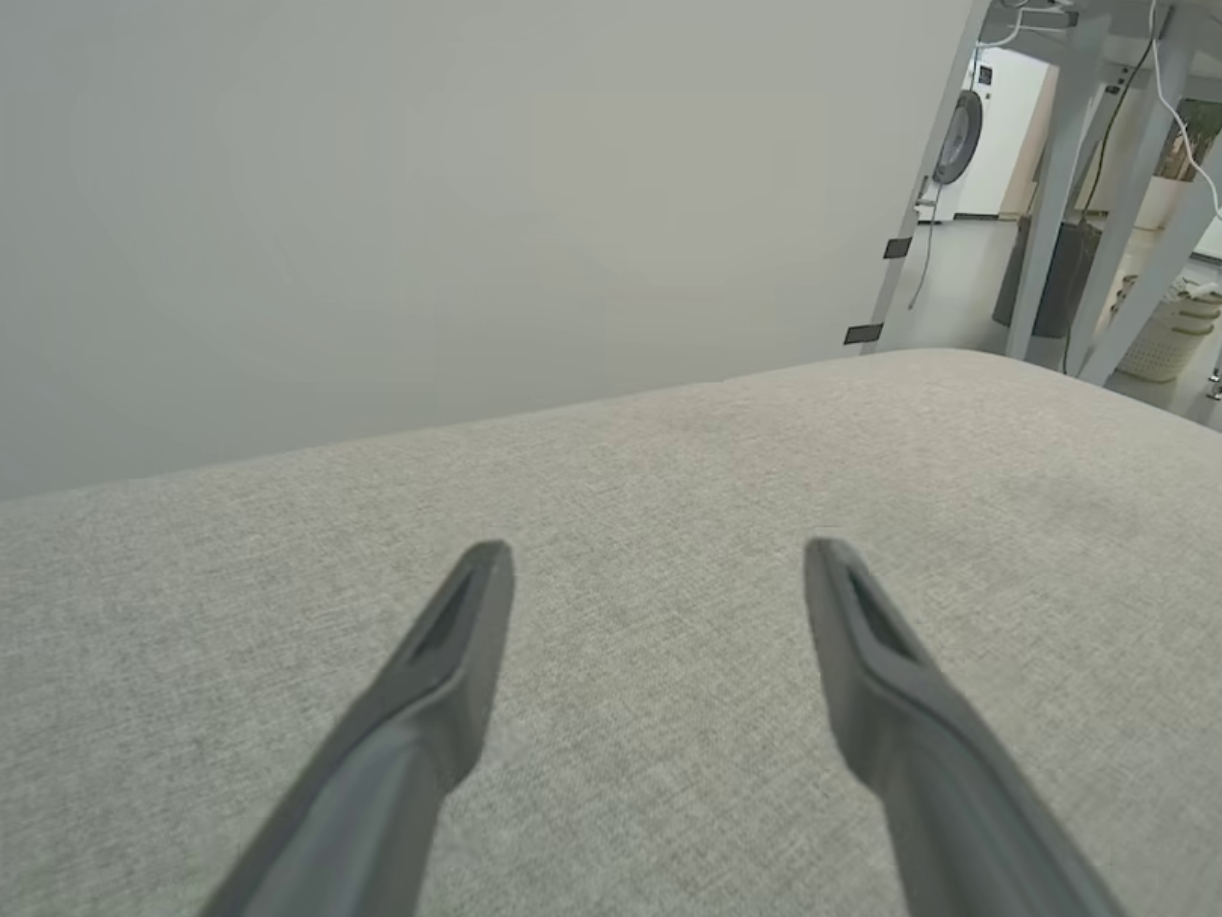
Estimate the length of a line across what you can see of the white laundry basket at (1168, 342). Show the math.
Real span ≈ 21.7 cm
Endpoints: (1143, 378), (1203, 294)
Span in the image = √((1203 - 1143)² + (378 - 294)²) = 103 px
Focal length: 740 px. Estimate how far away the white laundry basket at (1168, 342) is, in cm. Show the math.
Depth = focal length × real span / span in the image = 740 × 21.7 / 103 = 155.9 cm
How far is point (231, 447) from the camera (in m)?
0.47
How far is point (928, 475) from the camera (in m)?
0.30
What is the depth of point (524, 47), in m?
0.46
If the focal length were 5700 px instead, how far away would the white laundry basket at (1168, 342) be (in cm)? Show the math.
Depth = focal length × real span / span in the image = 5700 × 21.7 / 103 = 1200.9 cm
